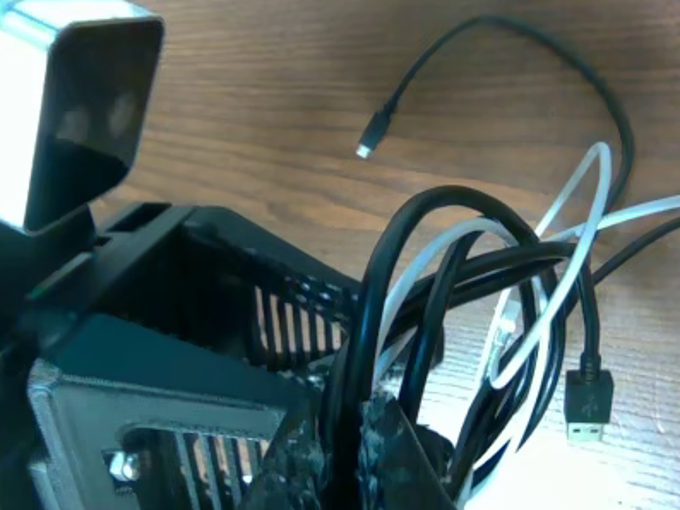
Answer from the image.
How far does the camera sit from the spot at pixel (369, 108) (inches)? 13.4 in
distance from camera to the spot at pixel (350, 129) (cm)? 34.6 cm
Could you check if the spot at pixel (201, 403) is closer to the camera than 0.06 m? no
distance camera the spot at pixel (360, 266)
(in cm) 34.1 cm
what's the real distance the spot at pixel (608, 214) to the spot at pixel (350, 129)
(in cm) 15.6 cm
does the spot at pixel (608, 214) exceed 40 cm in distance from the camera no
